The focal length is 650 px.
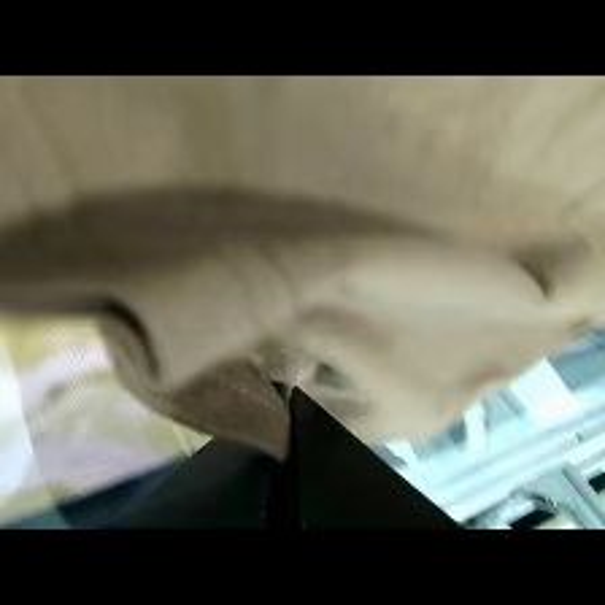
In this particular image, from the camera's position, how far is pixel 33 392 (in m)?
0.16

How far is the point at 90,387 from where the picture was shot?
168 mm

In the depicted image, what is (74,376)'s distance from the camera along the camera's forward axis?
0.16 metres

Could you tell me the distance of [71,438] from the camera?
182mm

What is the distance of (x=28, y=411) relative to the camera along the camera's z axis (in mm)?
166

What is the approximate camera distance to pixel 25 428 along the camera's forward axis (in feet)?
0.56

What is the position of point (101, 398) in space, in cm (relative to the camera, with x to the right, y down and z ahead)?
(-4.8, 2.3, 17.3)

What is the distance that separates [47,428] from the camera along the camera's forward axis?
0.17 m

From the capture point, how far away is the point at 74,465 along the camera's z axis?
19.3 centimetres

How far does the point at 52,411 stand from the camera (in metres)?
0.17
